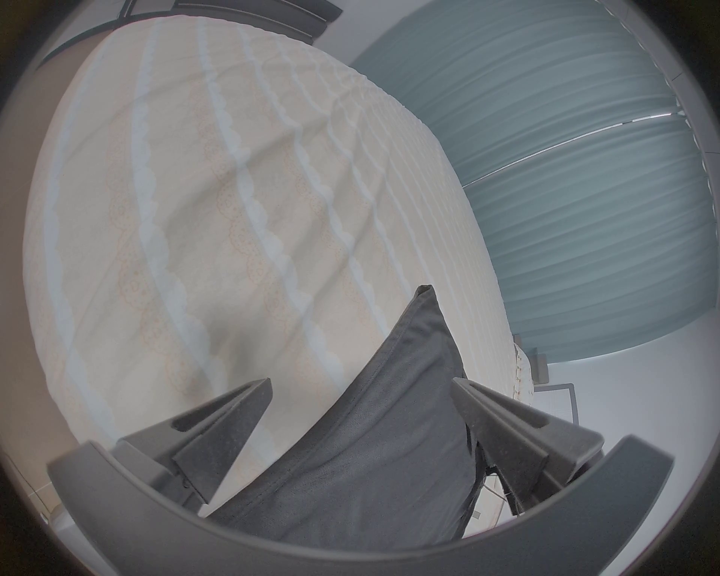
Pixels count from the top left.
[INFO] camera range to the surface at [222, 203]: 116 mm
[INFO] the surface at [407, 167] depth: 402 mm
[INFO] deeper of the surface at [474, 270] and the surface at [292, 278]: the surface at [474, 270]
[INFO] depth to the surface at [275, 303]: 133 mm
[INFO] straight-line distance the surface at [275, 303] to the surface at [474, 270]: 679 mm
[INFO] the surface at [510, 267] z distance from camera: 1276 mm
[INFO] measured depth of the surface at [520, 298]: 1317 mm
